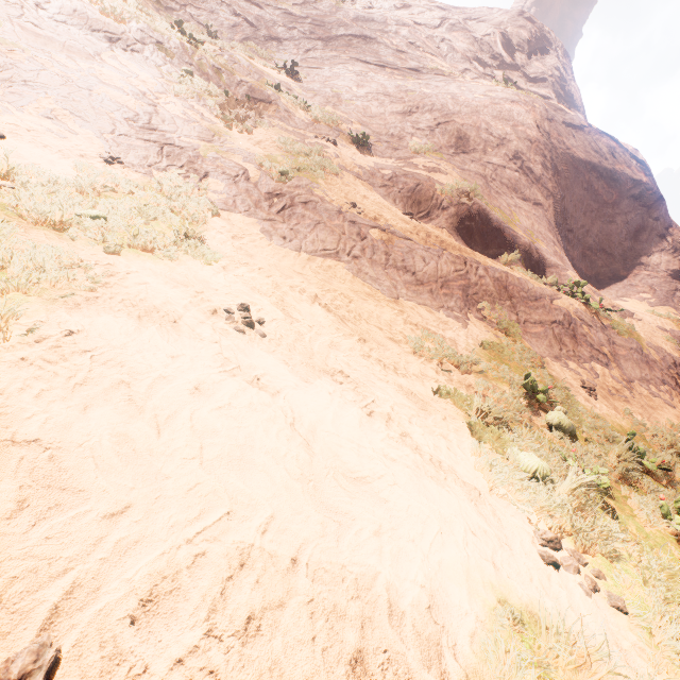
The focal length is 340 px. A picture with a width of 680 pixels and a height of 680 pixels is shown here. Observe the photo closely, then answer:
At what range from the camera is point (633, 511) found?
371 cm

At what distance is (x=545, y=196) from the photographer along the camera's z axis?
46.8 ft

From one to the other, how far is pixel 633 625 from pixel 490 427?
70.8 inches

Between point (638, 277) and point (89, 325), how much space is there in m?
21.2

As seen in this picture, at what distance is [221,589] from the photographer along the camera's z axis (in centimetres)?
145

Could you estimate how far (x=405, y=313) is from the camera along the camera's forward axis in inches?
252

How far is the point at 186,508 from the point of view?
1701 mm

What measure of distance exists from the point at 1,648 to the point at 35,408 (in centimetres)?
111

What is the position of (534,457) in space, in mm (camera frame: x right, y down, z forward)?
(1939, 1167, 3381)

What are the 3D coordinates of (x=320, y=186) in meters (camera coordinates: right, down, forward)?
(-0.45, -3.55, 7.87)

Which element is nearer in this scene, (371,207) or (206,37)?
(371,207)

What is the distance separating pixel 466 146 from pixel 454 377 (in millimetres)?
12217

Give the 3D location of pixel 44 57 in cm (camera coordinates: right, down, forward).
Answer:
(-655, -624, 752)

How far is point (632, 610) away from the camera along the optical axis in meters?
2.33

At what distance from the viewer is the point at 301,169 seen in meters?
8.02

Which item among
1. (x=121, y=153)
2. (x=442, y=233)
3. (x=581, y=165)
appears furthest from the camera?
(x=581, y=165)

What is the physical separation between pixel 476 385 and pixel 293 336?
278 cm

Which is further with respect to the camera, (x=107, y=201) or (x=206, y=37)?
(x=206, y=37)

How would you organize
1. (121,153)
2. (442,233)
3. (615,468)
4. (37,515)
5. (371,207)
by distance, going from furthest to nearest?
1. (442,233)
2. (371,207)
3. (121,153)
4. (615,468)
5. (37,515)

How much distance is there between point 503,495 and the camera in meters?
2.87

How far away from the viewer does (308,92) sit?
13.6 metres

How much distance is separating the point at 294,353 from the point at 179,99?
865 cm

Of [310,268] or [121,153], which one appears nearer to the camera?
[310,268]
